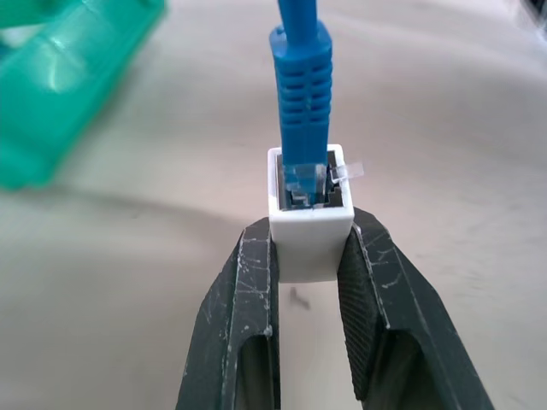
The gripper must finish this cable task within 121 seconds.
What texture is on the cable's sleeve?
Raised horizontal ribs
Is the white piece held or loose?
Held
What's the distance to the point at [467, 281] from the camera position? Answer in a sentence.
The point at [467, 281] lies at roughly 126 mm from the camera.
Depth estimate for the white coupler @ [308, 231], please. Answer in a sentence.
The white coupler @ [308, 231] is at a depth of 77 mm.
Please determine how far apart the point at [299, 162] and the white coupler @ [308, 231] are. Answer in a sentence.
The vector from the point at [299, 162] to the white coupler @ [308, 231] has a length of 17 mm.
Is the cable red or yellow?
Blue
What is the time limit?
The time limit is 121 seconds.
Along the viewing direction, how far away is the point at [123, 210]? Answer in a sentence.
The camera sees the point at [123, 210] at a depth of 128 mm.
